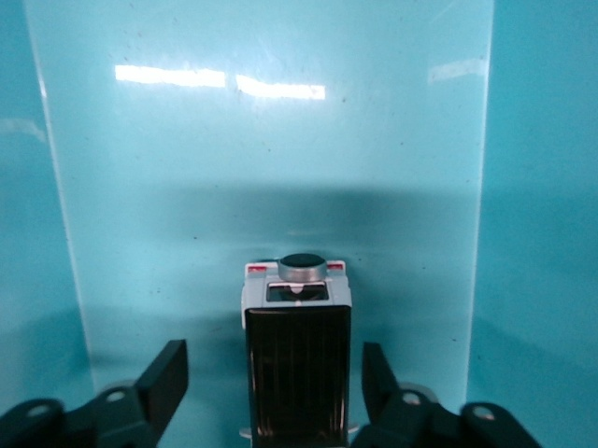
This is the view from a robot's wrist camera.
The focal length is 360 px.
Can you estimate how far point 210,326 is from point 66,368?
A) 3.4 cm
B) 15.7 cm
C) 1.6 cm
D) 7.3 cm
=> D
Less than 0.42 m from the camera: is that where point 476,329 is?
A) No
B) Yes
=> B
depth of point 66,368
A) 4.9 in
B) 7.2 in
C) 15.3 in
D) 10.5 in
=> B
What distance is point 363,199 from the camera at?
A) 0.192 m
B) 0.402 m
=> A
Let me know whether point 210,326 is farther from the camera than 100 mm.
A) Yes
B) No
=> A
